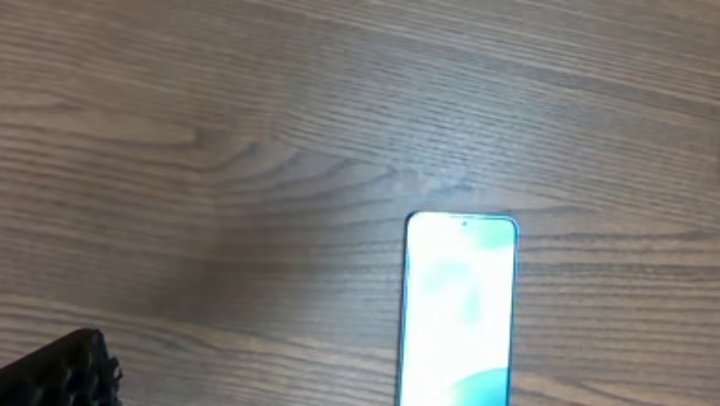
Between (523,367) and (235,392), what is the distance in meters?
0.192

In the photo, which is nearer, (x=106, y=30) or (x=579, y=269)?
(x=106, y=30)

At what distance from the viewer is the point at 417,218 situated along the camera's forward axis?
0.401 m

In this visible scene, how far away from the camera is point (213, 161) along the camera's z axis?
0.397 meters

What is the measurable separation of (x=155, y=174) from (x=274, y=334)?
127 mm

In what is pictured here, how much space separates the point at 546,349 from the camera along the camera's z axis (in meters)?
0.419

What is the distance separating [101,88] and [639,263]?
1.254ft

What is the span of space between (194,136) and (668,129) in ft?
1.091

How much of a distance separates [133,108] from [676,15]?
38.7 centimetres

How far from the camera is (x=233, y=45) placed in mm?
396

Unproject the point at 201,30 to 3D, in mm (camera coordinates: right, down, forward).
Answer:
(-102, -112, 394)

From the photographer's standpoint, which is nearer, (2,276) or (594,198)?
(2,276)

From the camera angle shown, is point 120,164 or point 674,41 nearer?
point 120,164

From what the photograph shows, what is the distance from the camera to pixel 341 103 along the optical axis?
402 mm

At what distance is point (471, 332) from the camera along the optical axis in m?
0.406

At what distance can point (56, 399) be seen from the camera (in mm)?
83

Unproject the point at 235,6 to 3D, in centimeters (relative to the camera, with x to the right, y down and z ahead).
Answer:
(-8.1, -12.9, 39.5)

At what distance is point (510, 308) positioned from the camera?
0.408 meters

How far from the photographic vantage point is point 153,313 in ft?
1.302

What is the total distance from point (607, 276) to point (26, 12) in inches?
16.62

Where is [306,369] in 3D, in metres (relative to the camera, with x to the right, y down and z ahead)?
(-0.034, 0.107, 0.406)
